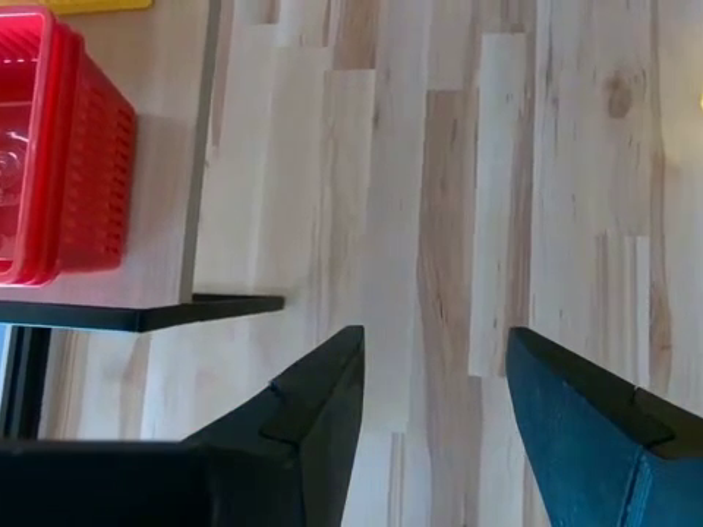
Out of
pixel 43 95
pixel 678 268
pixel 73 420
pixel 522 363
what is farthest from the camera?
pixel 73 420

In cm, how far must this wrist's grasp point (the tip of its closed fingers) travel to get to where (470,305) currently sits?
26.4

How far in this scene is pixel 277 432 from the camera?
6.2 cm

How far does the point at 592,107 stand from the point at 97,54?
0.34m

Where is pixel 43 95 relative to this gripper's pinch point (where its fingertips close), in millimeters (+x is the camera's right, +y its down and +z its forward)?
(-143, -87, 93)

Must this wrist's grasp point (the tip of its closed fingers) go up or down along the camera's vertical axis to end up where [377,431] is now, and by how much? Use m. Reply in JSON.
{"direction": "down", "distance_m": 0.110}

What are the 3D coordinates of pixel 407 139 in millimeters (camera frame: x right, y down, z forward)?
(47, -102, 389)

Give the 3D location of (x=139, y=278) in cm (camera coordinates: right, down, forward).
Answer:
(-11.0, 0.8, 26.1)

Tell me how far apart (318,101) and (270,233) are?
12.0 cm

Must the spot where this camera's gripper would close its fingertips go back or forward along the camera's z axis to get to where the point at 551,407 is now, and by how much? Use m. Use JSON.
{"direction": "back", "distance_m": 0.029}

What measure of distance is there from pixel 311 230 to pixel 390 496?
21.8 cm

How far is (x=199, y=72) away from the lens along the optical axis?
0.27m

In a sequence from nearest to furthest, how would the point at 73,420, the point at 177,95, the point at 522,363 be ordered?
1. the point at 522,363
2. the point at 177,95
3. the point at 73,420

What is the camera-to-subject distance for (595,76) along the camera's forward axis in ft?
1.18

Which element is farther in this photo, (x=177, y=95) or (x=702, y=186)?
(x=702, y=186)

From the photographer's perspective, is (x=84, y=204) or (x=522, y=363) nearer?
(x=522, y=363)

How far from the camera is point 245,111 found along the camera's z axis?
42.5 cm

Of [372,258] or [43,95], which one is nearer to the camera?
[43,95]

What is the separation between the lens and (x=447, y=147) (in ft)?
1.25

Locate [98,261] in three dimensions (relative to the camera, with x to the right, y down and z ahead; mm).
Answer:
(-119, -1, 239)

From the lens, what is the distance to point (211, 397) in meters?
0.40

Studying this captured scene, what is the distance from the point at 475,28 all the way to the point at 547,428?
387 mm

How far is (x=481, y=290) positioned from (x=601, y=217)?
108 millimetres

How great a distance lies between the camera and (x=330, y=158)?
0.40 meters

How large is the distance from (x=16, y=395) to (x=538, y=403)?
470 mm

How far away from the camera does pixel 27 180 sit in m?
0.20

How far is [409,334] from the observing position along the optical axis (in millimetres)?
369
